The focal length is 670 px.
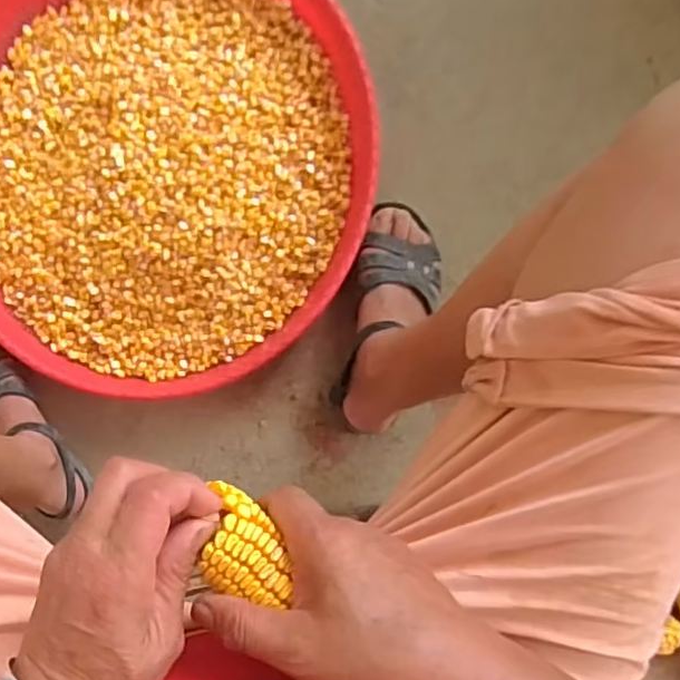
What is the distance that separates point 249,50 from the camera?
2.564 feet

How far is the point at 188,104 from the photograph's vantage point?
74.5 centimetres

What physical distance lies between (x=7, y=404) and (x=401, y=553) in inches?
21.76

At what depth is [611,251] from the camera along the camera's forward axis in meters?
0.370

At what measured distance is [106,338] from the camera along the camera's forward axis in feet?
2.450

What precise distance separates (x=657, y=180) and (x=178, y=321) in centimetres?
50.2

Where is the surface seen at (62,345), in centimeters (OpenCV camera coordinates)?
(-31.7, 0.4, 74.1)

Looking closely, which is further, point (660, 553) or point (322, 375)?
point (322, 375)

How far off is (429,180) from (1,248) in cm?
47.4

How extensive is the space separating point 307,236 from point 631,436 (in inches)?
19.03

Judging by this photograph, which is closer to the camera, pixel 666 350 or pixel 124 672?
pixel 124 672

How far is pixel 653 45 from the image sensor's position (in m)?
0.833

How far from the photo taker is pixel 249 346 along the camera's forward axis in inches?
30.20

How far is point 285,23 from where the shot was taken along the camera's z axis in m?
0.791

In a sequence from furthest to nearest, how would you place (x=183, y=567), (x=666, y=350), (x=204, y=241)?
(x=204, y=241)
(x=666, y=350)
(x=183, y=567)

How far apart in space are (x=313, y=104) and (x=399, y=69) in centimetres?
9.5

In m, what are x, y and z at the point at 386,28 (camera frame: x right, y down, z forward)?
(0.030, -0.305, 0.821)

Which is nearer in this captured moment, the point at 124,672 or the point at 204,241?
the point at 124,672

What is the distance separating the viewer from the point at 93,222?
2.390 ft

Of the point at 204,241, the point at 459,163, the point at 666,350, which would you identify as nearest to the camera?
the point at 666,350

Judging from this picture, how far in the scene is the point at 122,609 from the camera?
0.808 feet

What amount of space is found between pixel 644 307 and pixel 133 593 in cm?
25.7

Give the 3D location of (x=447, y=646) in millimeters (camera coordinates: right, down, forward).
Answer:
(41, 119, 257)
